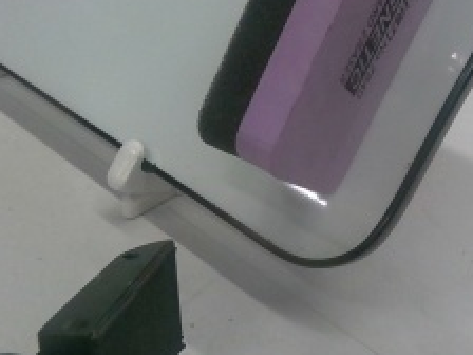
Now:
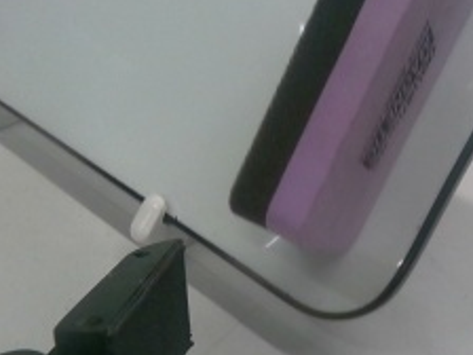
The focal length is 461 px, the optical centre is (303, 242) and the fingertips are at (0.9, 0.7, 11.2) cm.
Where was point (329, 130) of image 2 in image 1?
[304, 40]
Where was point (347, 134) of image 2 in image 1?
[324, 42]
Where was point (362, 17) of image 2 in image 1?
out of view
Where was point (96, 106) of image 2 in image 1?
[73, 50]
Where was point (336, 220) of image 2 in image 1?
[316, 150]
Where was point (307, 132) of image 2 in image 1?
[280, 43]
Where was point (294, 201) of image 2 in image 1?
[266, 121]
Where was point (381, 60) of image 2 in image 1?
out of view
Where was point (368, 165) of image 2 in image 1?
[352, 90]
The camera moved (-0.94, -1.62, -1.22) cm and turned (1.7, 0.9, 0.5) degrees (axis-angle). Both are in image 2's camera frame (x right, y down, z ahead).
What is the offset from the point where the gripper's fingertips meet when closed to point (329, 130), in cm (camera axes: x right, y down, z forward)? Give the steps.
Same point in image 1: (304, 40)
Lens distortion: small
With the camera's turn undone = (304, 40) rotated by (-1.7, -0.9, -0.5) degrees = (295, 56)
Parallax in y = 56 − 130 = -74 px
Pixels from centre = 56 − 242 = -186 px
Depth = (focal length × move down − pixels from centre × move ahead) / parallax = (461 × (-1.62) − (-186) × (-1.22)) / (-74) = (-746.82 − 226.92) / (-74) = -973.74 / (-74) = 13.2 cm
Right of the camera = (x − centre x) × depth / focal length = (329 − 303) × 13.2 / 461 = 0.7 cm
Down from the camera = (y − centre y) × depth / focal length = (130 − 242) × 13.2 / 461 = -3.2 cm
From the fingertips = (right, down, depth) − fingertips = (0.7, -3.2, 13.2) − (0.9, 0.7, 11.2) = (-0.2, -3.9, 2.0) cm
Between the fingers? no
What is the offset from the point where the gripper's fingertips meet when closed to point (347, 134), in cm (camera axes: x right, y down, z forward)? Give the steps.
Same point in image 1: (324, 42)
Lens distortion: small
With the camera's turn undone = (324, 42) rotated by (-1.7, -0.9, -0.5) degrees = (315, 58)
Parallax in y = 58 − 134 = -76 px
Pixels from centre = 58 − 242 = -184 px
Depth = (focal length × move down − pixels from centre × move ahead) / parallax = (461 × (-1.62) − (-184) × (-1.22)) / (-76) = (-746.82 − 224.48) / (-76) = -971.3 / (-76) = 12.8 cm
Right of the camera = (x − centre x) × depth / focal length = (347 − 303) × 12.8 / 461 = 1.2 cm
Down from the camera = (y − centre y) × depth / focal length = (134 − 242) × 12.8 / 461 = -3.0 cm
From the fingertips = (right, down, depth) − fingertips = (1.2, -3.0, 12.8) − (0.9, 0.7, 11.2) = (0.3, -3.7, 1.6) cm
Between the fingers? no
